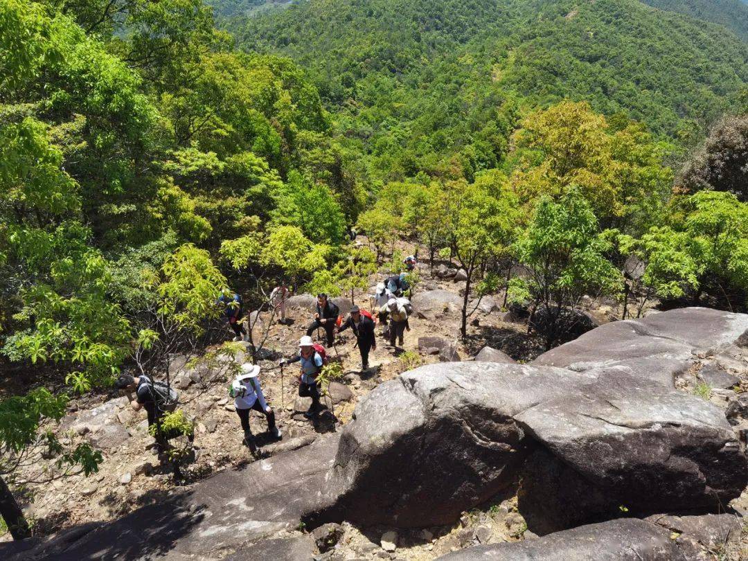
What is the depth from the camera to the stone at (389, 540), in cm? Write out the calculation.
Edges: (389, 530), (389, 552)
True size parallel to the image plane: about 33.7 cm
Apparent size = 552 - 530 = 22 px
Focal length: about 430 px
Distance from the camera = focal length * true size / apparent size = 430 * 33.7 / 22 = 658.7 cm
